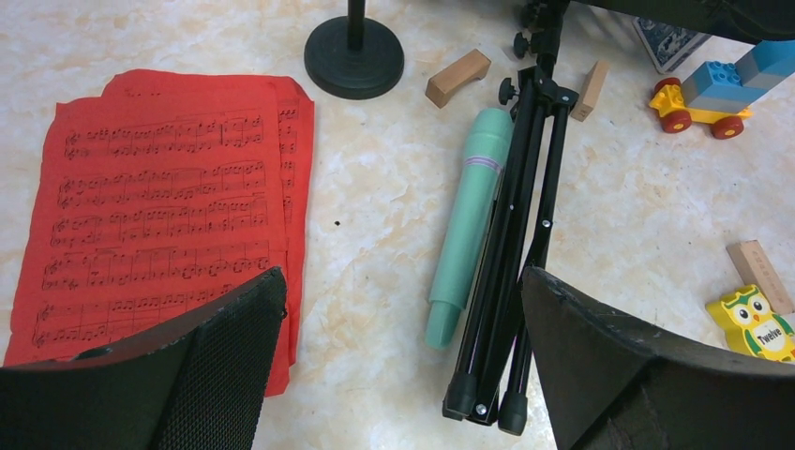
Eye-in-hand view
> Would 'it's to the right of the mint-green microphone' be a correct hint for locating the owl toy in this photo?
Yes
> If a cursor that belongs on the mint-green microphone sat on the owl toy instead, which way would it be off, right or left?
Right
